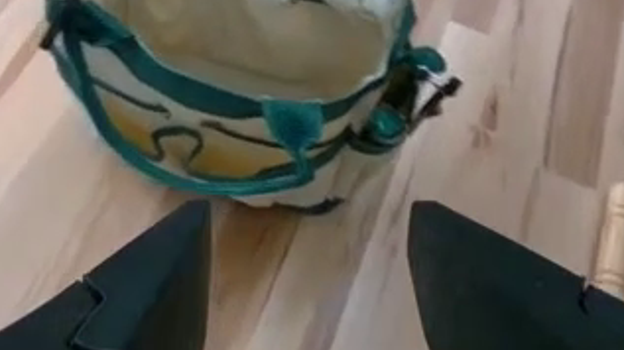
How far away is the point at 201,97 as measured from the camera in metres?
0.281

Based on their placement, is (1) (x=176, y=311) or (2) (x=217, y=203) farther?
(2) (x=217, y=203)

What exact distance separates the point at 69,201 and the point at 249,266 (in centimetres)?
12.1

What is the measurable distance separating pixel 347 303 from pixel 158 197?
0.444 ft

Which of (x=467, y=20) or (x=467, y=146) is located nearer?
(x=467, y=146)

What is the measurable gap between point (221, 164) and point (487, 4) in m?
0.312

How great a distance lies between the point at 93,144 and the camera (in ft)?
1.359

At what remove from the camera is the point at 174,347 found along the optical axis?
0.079 meters

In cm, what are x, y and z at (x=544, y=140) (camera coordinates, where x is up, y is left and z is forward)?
(2.6, -16.6, 47.6)

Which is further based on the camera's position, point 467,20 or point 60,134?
point 467,20

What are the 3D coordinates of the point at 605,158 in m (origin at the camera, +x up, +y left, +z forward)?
(0.013, -0.209, 0.478)

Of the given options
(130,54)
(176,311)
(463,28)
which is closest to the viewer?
(176,311)

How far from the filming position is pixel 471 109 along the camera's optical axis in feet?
1.568

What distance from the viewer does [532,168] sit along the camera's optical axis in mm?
463

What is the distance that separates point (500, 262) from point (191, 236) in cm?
4.1

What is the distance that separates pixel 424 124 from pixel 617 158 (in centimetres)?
14.2

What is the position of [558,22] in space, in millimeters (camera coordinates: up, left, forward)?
(126, -200, 533)

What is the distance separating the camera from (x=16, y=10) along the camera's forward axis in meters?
0.452

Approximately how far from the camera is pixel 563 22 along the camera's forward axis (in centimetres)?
53.4

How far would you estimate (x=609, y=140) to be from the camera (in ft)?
1.594

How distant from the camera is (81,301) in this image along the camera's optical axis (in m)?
0.069

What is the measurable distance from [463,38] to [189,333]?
1.509ft

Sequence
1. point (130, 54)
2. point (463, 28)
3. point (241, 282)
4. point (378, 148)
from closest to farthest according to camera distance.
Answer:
point (130, 54)
point (378, 148)
point (241, 282)
point (463, 28)
